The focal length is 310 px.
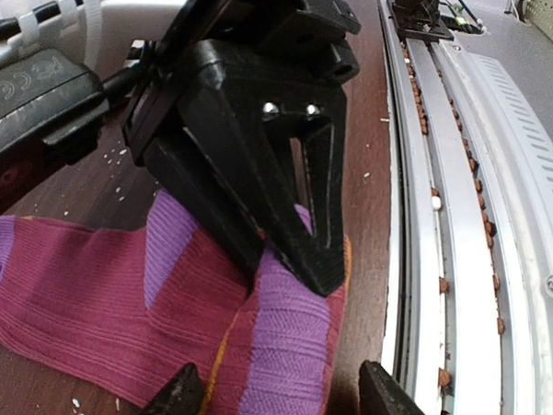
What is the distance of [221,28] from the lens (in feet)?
0.261

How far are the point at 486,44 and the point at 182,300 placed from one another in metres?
0.422

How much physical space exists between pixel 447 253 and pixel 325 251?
0.076 metres

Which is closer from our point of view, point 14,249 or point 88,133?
point 88,133

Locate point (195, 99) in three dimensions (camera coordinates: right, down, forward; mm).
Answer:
(-22, -30, 80)

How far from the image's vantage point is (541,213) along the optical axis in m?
0.135

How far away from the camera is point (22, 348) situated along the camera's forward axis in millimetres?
108

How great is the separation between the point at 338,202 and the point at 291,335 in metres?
0.051

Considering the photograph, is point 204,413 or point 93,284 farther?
point 93,284

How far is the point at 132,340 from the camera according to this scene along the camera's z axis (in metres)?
0.111

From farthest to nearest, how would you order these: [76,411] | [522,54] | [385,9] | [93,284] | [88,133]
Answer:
[385,9] > [522,54] > [93,284] > [76,411] > [88,133]

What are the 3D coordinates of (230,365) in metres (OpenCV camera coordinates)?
(-0.014, 0.048, 0.085)

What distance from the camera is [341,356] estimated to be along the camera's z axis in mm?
110

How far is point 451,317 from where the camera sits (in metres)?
0.115

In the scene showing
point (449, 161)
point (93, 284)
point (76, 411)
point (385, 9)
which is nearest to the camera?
point (76, 411)

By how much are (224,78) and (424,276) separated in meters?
0.116

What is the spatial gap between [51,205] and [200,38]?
177 millimetres

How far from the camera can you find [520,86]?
225 millimetres

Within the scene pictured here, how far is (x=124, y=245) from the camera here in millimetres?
144

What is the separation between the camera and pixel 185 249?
0.112m

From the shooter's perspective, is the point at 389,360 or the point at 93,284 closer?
the point at 389,360

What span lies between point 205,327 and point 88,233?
0.093m

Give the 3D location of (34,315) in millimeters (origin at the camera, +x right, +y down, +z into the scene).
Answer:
(-122, 53, 116)
